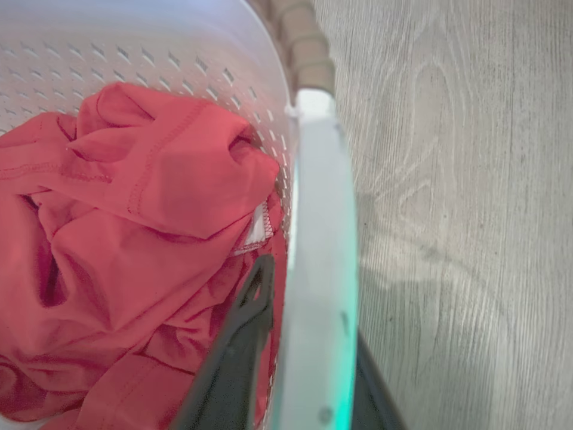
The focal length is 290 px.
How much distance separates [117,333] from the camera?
0.14 metres

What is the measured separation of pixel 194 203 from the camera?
128 mm

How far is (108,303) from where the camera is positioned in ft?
0.46

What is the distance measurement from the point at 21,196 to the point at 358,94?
9.91 inches

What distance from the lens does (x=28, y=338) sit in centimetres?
13.9

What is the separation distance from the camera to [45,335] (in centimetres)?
14.0

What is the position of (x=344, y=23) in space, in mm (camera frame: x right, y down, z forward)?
(54, -179, 271)

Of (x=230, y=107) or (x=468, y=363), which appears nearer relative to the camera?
(x=230, y=107)

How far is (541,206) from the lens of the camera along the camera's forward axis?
0.24 meters

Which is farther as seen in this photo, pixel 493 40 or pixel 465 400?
pixel 493 40

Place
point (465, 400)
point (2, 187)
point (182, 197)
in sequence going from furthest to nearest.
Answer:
point (465, 400), point (2, 187), point (182, 197)

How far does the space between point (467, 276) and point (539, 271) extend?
5.8cm

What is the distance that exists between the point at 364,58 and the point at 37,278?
28.9 cm

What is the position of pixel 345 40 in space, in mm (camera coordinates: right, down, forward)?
(55, -161, 269)

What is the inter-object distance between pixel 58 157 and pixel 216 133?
83mm

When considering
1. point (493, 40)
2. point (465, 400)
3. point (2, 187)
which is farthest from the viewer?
point (493, 40)

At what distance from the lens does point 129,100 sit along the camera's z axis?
13.9 centimetres

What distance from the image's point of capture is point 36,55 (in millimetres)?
136

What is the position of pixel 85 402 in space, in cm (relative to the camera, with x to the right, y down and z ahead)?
(-9.4, 8.8, 13.2)

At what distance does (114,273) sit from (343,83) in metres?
0.24

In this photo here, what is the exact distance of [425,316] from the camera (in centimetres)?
23.3

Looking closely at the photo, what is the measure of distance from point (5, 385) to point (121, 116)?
0.507ft

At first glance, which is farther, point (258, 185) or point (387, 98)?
point (387, 98)
